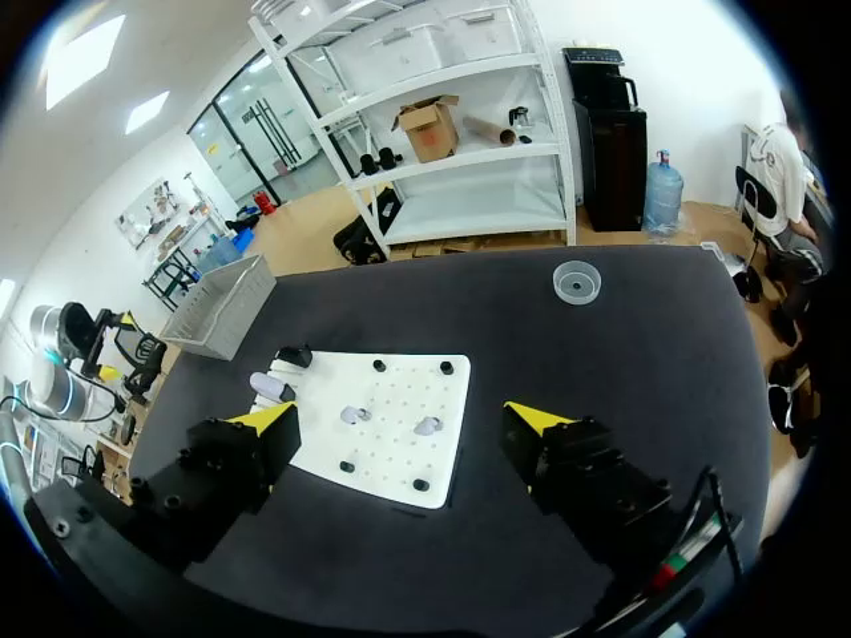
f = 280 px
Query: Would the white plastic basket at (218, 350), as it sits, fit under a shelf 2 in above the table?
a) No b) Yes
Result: a)
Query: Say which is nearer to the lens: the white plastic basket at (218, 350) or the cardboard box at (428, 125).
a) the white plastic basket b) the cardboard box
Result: a)
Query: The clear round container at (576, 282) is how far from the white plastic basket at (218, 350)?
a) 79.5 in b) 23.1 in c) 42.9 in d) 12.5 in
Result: b)
